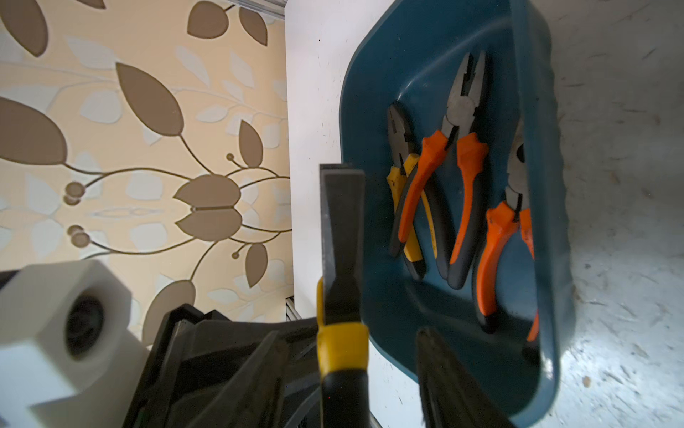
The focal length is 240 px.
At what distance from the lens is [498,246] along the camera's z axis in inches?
6.72

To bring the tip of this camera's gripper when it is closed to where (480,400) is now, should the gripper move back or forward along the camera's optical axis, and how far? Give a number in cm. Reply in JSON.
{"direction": "back", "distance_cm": 3.8}

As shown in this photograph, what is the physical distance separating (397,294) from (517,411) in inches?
5.58

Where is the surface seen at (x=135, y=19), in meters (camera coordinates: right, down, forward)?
(-0.440, -0.368, 0.496)

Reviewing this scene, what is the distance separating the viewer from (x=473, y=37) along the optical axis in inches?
7.08

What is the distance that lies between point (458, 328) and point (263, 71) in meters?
0.677

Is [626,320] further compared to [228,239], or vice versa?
[228,239]

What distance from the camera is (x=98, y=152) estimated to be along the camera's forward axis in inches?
19.12

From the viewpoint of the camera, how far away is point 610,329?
12.9 cm

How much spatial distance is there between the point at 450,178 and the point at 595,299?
0.113 meters

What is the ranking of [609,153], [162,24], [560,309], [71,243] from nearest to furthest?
[560,309] → [609,153] → [71,243] → [162,24]

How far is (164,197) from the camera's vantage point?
0.543 metres

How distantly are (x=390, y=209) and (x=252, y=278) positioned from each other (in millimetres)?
527

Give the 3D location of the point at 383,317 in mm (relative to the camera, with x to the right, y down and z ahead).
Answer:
(36, 98, 236)

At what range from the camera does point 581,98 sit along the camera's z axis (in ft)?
0.438

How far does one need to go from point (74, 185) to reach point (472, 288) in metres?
0.705

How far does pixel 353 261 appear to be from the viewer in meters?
0.084

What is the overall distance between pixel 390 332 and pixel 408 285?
5.2cm

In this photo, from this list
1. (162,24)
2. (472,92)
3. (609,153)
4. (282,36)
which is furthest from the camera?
(282,36)

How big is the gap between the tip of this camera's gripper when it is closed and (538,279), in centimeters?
8.6

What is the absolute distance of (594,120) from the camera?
130mm

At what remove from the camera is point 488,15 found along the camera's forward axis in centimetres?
16.5

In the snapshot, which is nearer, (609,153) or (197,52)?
(609,153)

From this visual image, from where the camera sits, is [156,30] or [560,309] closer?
[560,309]

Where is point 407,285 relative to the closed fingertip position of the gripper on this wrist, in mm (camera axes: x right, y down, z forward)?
(65, 25, 160)

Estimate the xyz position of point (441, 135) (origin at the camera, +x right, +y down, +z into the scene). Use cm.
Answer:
(7.8, -5.7, 19.7)

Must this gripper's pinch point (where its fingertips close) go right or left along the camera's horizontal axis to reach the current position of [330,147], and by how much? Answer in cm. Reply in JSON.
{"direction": "left", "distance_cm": 2.8}
